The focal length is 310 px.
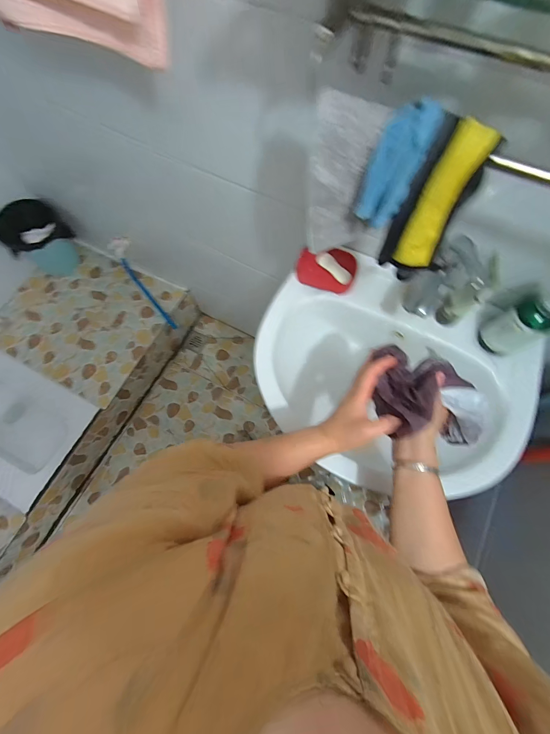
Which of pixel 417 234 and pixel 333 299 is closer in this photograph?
pixel 417 234

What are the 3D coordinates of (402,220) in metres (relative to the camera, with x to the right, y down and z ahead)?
(0.159, -0.183, 0.384)

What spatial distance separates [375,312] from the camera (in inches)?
27.57

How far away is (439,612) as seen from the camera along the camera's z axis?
25.0cm

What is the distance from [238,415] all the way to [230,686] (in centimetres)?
134.0

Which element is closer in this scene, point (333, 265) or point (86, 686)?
point (86, 686)

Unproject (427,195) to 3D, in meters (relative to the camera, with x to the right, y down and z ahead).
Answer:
(0.168, -0.188, 0.339)

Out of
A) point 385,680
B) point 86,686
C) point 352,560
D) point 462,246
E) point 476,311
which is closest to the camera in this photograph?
point 86,686

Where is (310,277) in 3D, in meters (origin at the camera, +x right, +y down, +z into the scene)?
(0.080, -0.201, 0.691)

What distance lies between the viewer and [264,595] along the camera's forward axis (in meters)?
0.184

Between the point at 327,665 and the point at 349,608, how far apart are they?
5.5cm

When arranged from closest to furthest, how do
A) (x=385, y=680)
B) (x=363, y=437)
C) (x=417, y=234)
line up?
1. (x=385, y=680)
2. (x=417, y=234)
3. (x=363, y=437)

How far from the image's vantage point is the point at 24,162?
124.7 centimetres

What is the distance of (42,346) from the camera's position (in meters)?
1.360

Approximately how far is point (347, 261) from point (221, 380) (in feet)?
3.158

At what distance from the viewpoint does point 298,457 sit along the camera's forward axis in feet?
1.362

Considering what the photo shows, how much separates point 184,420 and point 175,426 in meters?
0.056

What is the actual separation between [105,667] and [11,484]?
150.8 centimetres

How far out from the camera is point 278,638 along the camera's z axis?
0.546 feet

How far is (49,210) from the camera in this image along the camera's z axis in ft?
4.360

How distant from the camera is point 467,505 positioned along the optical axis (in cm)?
78.6

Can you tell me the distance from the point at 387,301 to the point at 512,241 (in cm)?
25.3

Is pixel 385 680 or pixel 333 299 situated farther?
pixel 333 299
